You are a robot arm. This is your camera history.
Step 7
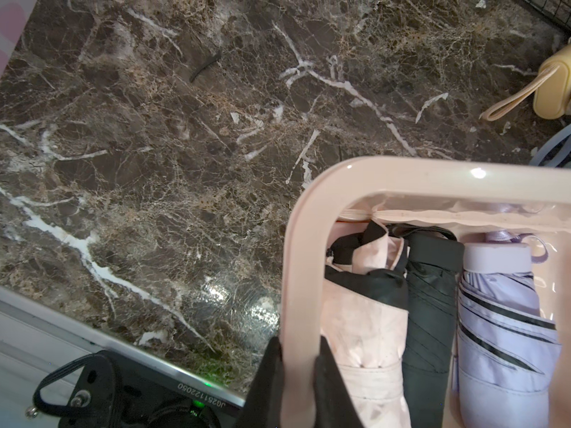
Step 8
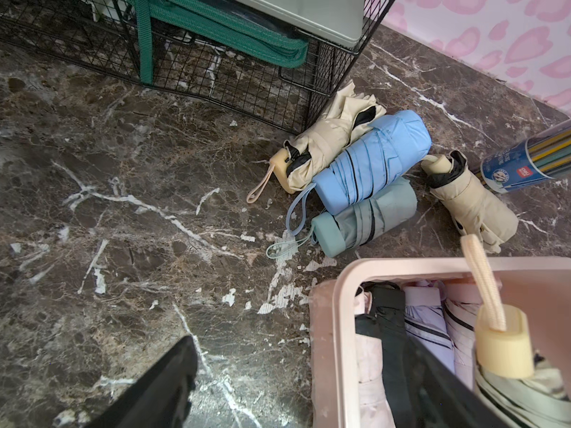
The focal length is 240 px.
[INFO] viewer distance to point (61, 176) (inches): 11.0
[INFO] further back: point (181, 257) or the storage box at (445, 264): point (181, 257)
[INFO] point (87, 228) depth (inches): 10.8
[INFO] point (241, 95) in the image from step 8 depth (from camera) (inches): 13.7
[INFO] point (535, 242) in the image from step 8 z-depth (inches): 16.7
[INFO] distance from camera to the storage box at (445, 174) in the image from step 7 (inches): 3.4
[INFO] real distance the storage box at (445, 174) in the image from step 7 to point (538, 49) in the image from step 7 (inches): 10.5
